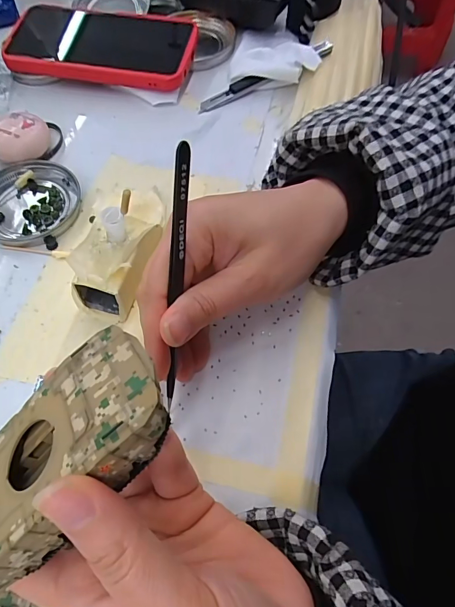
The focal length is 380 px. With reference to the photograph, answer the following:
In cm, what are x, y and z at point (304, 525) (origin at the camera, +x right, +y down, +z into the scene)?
(3.2, 9.4, 15.3)

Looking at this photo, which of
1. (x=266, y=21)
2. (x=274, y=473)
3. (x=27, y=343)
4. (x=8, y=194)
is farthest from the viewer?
(x=266, y=21)

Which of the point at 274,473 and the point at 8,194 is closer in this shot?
the point at 274,473

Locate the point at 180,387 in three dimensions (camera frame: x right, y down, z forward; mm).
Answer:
(-29, 51, 218)

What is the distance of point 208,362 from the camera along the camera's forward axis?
229 millimetres

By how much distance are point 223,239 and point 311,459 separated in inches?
4.94

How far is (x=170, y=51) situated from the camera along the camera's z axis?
501 millimetres

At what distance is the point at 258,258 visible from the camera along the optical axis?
193 millimetres

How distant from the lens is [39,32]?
421 mm

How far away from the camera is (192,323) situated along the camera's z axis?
182mm

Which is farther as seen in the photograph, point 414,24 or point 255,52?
point 414,24

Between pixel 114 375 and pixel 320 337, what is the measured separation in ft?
0.529

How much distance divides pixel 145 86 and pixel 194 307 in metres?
0.260

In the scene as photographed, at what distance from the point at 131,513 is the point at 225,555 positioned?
0.211 ft

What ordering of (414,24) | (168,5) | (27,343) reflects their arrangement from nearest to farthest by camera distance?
1. (27,343)
2. (168,5)
3. (414,24)

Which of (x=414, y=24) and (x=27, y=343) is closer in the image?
(x=27, y=343)

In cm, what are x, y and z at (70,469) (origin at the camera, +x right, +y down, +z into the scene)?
(-4.7, 5.0, 10.1)

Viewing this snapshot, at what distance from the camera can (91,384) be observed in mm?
119

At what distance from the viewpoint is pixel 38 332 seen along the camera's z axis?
231mm

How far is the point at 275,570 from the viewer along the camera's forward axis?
137 millimetres

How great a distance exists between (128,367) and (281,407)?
12.6 centimetres

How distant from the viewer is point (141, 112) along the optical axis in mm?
358

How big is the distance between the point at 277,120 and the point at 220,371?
0.235 meters
